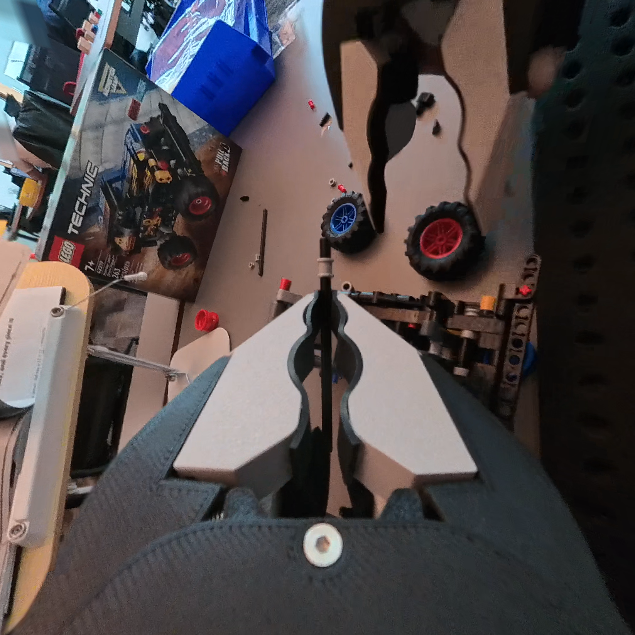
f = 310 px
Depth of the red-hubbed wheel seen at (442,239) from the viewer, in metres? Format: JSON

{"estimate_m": 0.229}

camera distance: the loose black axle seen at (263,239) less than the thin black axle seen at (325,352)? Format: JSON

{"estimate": false}

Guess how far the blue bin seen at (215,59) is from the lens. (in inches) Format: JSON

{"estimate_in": 17.6}

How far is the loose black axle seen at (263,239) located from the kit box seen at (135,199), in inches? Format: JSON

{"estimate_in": 7.0}

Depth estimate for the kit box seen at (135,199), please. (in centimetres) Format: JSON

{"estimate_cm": 42.7}

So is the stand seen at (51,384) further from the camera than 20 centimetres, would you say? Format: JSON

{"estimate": true}

